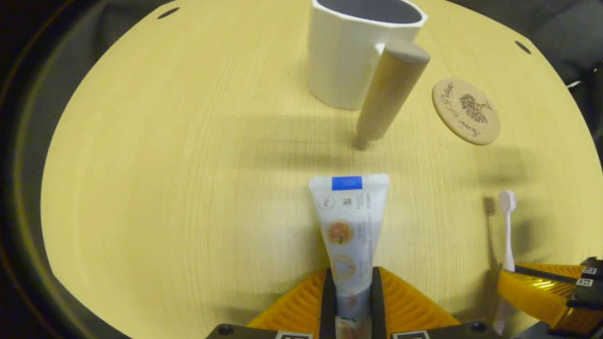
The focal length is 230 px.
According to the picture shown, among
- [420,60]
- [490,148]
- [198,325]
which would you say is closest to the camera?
[420,60]

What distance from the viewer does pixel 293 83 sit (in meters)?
0.193

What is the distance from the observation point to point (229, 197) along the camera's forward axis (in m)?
0.161

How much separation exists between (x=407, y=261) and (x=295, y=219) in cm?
9.1

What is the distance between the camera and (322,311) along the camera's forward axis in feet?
0.291

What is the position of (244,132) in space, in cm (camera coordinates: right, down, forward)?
(-4.7, -3.4, 17.8)

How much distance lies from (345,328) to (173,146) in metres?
0.202

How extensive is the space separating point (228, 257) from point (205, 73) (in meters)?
0.196

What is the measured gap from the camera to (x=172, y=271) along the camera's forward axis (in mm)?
142

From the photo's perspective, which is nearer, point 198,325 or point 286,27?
point 198,325

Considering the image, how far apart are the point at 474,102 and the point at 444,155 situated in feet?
0.334

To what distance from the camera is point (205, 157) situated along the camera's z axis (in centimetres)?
17.2

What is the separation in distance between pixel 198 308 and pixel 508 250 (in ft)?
0.840

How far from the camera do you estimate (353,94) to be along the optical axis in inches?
6.33

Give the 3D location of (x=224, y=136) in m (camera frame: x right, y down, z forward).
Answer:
(-0.064, -0.030, 0.177)

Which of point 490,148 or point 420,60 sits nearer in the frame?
point 420,60

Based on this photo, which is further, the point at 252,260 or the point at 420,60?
the point at 252,260

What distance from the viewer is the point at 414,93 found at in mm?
192

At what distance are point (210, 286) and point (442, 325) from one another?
0.500ft

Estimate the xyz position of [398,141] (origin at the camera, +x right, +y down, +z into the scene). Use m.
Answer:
(0.080, -0.027, 0.173)

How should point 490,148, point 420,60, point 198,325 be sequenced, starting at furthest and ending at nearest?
point 490,148
point 198,325
point 420,60

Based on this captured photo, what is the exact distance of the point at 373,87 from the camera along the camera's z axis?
0.105 metres

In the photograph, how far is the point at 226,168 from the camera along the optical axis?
0.554 ft
